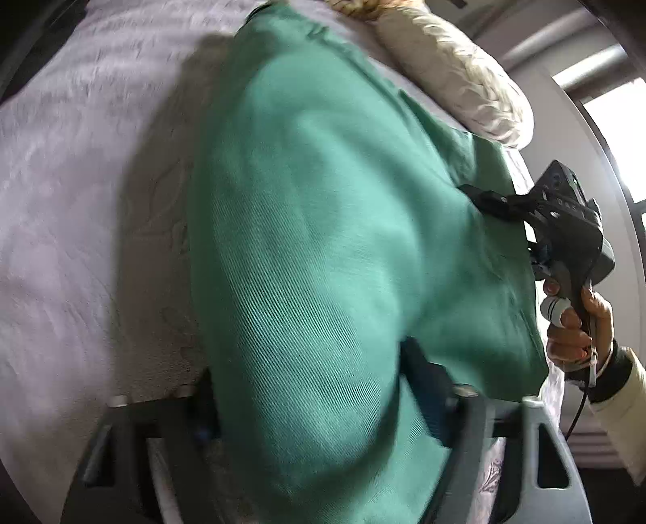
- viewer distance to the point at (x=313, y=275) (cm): 7.0
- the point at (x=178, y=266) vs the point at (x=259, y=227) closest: point at (x=259, y=227)
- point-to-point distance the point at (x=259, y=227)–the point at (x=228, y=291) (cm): 1.9
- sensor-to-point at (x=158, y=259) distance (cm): 9.2
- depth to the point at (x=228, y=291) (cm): 6.3
